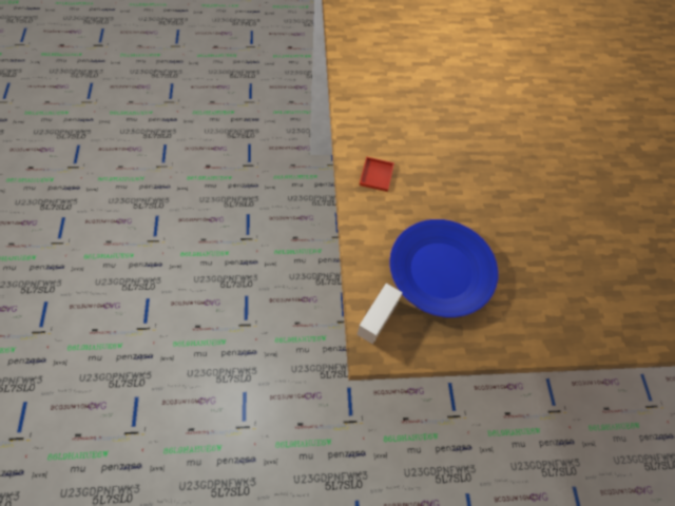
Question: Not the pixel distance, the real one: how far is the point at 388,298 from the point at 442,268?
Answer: Roughly 6 inches

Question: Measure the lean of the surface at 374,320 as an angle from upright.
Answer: Roughly 89 degrees

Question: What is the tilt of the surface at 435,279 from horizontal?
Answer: Roughly 0 degrees

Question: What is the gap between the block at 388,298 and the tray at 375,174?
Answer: Roughly 9 inches

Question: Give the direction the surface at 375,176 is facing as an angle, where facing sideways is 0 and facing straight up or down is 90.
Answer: Roughly 90 degrees

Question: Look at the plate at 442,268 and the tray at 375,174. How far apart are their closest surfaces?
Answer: Roughly 4 inches

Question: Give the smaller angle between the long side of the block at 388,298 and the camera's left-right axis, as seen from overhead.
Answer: Roughly 58 degrees

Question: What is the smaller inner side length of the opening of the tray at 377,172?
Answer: Roughly 2 inches

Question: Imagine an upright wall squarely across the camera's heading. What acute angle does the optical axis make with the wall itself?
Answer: Roughly 28 degrees

